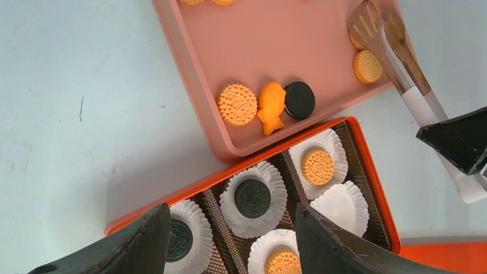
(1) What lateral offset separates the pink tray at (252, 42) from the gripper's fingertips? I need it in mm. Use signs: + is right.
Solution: +23
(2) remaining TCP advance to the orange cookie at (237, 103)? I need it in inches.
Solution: 8.0
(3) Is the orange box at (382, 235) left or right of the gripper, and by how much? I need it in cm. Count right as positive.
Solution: +20.3
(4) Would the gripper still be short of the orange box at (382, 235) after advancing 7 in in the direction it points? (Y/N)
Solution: N
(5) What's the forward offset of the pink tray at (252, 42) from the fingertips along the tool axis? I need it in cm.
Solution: 28.3
